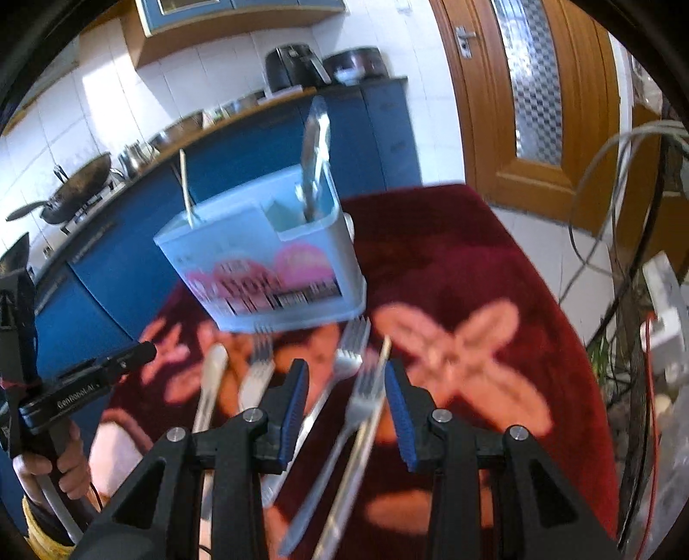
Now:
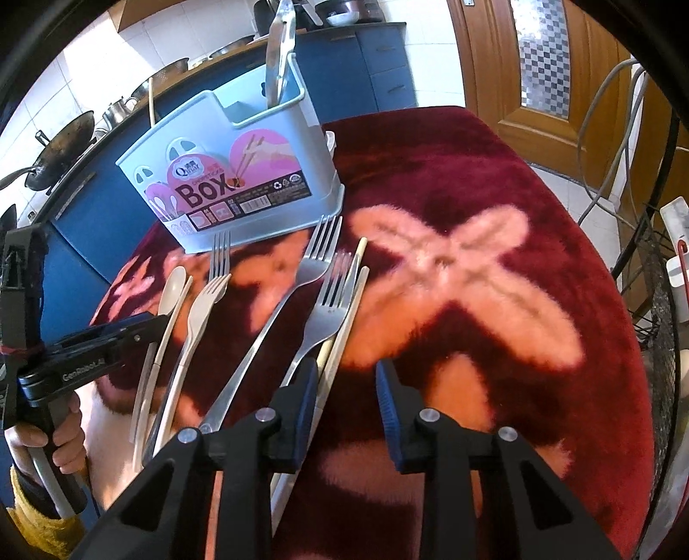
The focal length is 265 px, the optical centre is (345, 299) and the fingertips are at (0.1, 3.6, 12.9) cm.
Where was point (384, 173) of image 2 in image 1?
[400, 268]
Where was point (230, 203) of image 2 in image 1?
[270, 297]
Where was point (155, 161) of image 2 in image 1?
[199, 253]
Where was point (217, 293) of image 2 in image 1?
[265, 380]
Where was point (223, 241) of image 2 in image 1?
[265, 330]
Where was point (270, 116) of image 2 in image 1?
[312, 234]
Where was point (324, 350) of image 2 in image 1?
[362, 432]
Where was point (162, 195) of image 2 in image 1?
[203, 281]
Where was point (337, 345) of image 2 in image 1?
[372, 429]
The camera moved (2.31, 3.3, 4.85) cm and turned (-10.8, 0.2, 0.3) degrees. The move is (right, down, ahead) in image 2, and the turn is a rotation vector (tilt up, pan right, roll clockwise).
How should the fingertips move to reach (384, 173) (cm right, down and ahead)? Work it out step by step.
Match in image 1: (400, 268)
Lens distortion: too large to triangulate
Depth ≈ 23.8 cm
Right of the camera ≈ 3.8 cm
Down from the camera ≈ -12.4 cm
From the fingertips = (right, down, depth) − fingertips = (3.8, -12.4, 23.8) − (0.1, 3.6, 12.9) = (3.7, -16.0, 10.9) cm
If I closed now, would that point be between the fingertips? no
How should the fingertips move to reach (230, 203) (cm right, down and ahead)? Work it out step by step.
Match in image 1: (270, 297)
Lens distortion: too large to triangulate
Depth ≈ 19.8 cm
Right of the camera ≈ -9.7 cm
Down from the camera ≈ -8.1 cm
From the fingertips = (right, down, depth) − fingertips = (-9.7, -8.1, 19.8) − (0.1, 3.6, 12.9) = (-9.8, -11.7, 6.9) cm
If I closed now, would that point be between the fingertips? no
